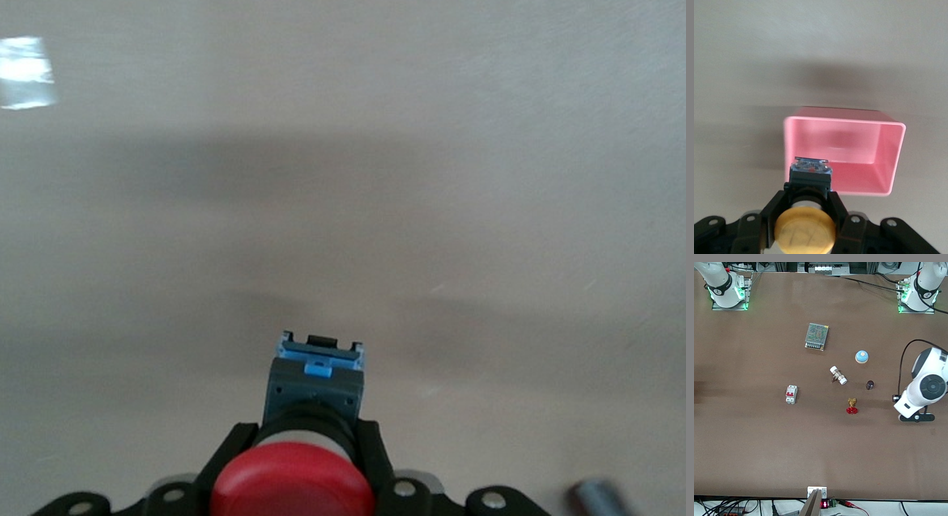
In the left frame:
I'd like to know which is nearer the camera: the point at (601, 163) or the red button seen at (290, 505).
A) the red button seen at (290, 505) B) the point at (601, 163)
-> A
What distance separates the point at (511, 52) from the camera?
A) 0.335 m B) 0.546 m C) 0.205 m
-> C
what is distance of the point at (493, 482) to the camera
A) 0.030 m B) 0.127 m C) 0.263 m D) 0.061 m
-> C
